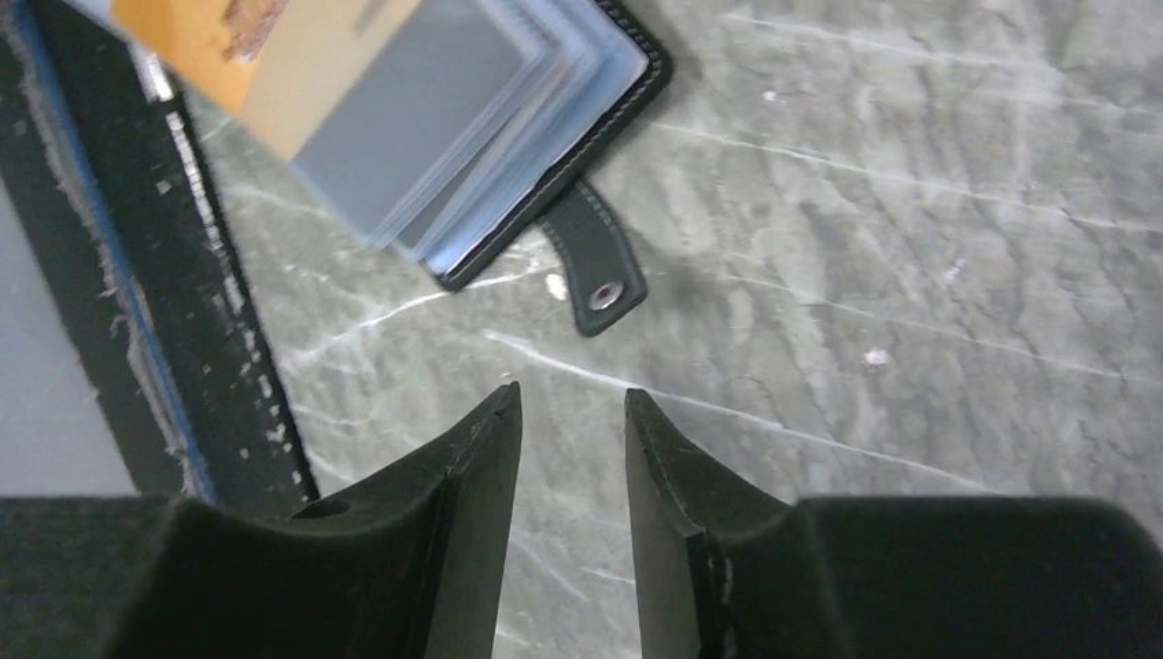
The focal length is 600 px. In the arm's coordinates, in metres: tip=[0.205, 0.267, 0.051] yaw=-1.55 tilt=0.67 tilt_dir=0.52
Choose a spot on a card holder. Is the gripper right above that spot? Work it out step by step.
Card holder: pixel (562, 205)
Spot straight below the gripper: (622, 350)
Gap right in the image ≈ -0.017 m
Gap up in the image ≈ 0.044 m
Image right, in the arm's axes = (cos(yaw), sin(yaw)) = (cos(-1.55), sin(-1.55)) = (0.021, -1.000)
Image up, in the arm's axes = (-sin(yaw), cos(yaw)) = (1.000, 0.021)
Move = gap right × image right + gap up × image up = -0.017 × (0.021, -1.000) + 0.044 × (1.000, 0.021) = (0.044, 0.018) m
New position = tip + move = (0.205, 0.267) + (0.044, 0.018) = (0.249, 0.285) m
Distance to move = √(0.044² + 0.018²) = 0.048 m
Lined up (within 0.02 m)? 0.048 ≥ 0.02, so no
